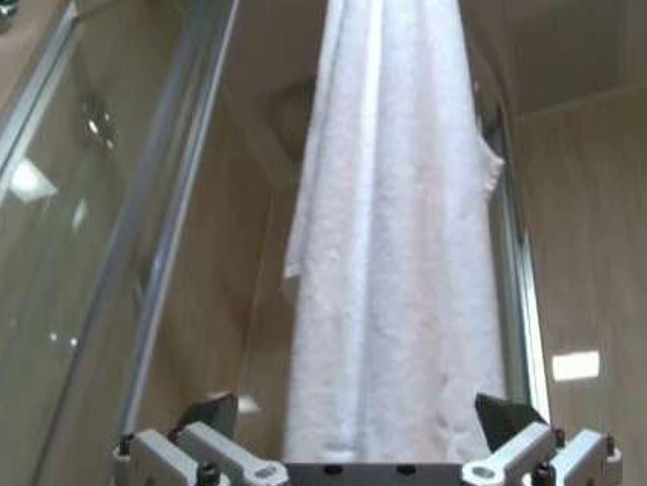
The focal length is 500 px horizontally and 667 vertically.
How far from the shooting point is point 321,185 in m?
0.597

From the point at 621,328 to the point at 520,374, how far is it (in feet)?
1.745

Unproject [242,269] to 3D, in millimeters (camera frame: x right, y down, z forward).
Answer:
(-260, 64, 1608)

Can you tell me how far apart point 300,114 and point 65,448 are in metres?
0.929

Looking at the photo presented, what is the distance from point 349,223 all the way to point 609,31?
3.810 ft

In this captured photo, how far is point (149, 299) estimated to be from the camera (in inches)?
23.72

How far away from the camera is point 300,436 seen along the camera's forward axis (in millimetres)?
461

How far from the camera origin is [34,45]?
3.300 ft

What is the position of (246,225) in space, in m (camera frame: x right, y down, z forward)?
(-0.252, -0.045, 1.656)

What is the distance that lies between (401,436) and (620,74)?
4.529 feet

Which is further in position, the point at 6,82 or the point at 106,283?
the point at 6,82

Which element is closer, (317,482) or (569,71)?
(317,482)

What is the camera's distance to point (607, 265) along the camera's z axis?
4.120 feet

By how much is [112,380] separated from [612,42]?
1.424 meters

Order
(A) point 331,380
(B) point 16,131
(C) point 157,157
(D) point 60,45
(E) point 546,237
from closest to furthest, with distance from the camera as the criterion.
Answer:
(A) point 331,380
(C) point 157,157
(B) point 16,131
(D) point 60,45
(E) point 546,237

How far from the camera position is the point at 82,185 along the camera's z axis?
101.3 centimetres

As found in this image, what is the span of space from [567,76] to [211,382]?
122.8cm

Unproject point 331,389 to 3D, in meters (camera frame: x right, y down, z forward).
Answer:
(0.008, 0.106, 0.482)

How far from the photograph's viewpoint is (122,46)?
3.456 ft

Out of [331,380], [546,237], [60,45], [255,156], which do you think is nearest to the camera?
[331,380]

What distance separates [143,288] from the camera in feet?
1.997

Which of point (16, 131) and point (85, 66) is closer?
point (16, 131)

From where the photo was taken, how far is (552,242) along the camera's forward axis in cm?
134.9
